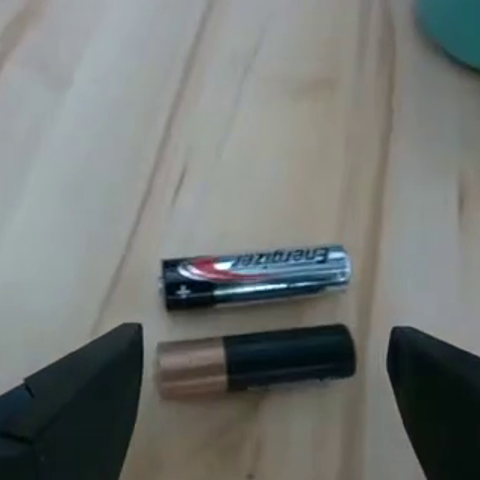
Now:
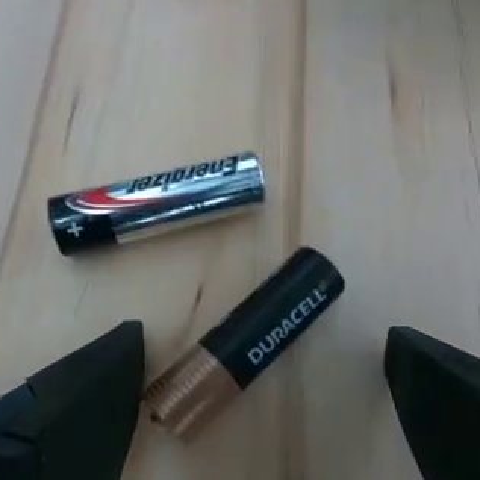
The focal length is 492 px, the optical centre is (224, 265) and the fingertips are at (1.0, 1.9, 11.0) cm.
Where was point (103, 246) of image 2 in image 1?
[203, 308]
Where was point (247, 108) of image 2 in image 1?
[333, 200]
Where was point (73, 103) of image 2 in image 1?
[182, 173]
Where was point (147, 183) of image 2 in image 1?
[250, 261]
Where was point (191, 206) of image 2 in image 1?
[284, 285]
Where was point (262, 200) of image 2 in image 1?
[346, 287]
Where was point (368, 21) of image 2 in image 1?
[445, 139]
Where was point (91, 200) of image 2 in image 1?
[200, 268]
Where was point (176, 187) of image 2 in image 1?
[274, 267]
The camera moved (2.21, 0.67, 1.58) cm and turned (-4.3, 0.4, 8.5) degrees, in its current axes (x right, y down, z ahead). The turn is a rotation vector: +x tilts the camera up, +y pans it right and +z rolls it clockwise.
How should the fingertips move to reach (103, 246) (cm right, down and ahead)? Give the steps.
Match in image 1: (203, 308)
Lens distortion: small
Corrected for the turn = (203, 308) rotated by (4.3, -0.4, -8.5) degrees = (203, 274)
Disparity in x = 203 - 103 = 100 px
Pixels from centre = 203 - 224 = -21 px
Depth = (focal length * move right - pixels from centre * move ahead) / disparity = (492 * 2.21 - (-21) * 1.58) / 100 = (1087.32 - (-33.18)) / 100 = 1120.5 / 100 = 11.2 cm
Right of the camera = (x - centre x) * depth / focal length = (103 - 224) * 11.2 / 492 = -2.8 cm
Down from the camera = (y - centre y) * depth / focal length = (246 - 265) * 11.2 / 492 = -0.4 cm
From the fingertips = (right, down, depth) - fingertips = (-2.8, -0.4, 11.2) - (1.0, 1.9, 11.0) = (-3.8, -2.3, 0.2) cm
Between the fingers? no
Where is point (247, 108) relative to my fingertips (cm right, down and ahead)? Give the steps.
Match in image 1: (333, 200)
Lens distortion: small
Corrected for the turn = (333, 200) rotated by (4.3, -0.4, -8.5) degrees = (317, 147)
Disparity in x = 317 - 247 = 70 px
Pixels from centre = 317 - 224 = 93 px
Depth = (focal length * move right - pixels from centre * move ahead) / disparity = (492 * 2.21 - 93 * 1.58) / 70 = (1087.32 - 146.94) / 70 = 940.38 / 70 = 13.4 cm
Right of the camera = (x - centre x) * depth / focal length = (247 - 224) * 13.4 / 492 = 0.6 cm
Down from the camera = (y - centre y) * depth / focal length = (108 - 265) * 13.4 / 492 = -4.3 cm
From the fingertips = (right, down, depth) - fingertips = (0.6, -4.3, 13.4) - (1.0, 1.9, 11.0) = (-0.4, -6.2, 2.4) cm
Between the fingers? no
